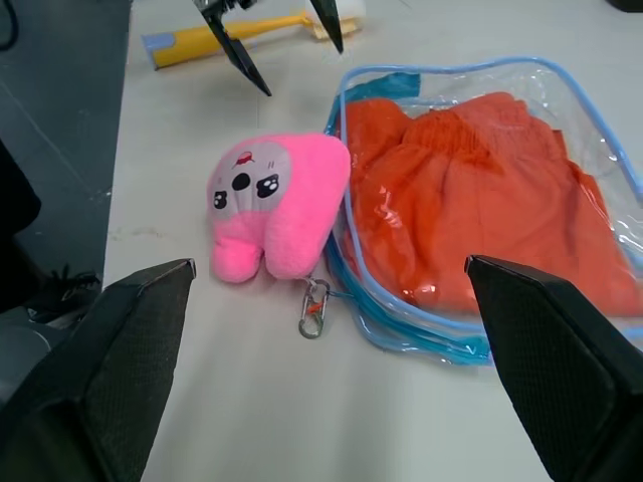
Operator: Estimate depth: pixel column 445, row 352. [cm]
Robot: About 19.7 cm
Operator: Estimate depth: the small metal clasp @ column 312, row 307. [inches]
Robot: About 8.9 in
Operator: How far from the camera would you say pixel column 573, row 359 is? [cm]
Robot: About 6.3 cm
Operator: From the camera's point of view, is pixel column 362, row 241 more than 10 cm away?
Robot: Yes
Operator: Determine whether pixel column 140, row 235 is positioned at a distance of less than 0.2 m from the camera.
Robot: No
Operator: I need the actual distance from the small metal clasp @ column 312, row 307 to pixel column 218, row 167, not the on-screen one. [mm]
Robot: About 105 mm
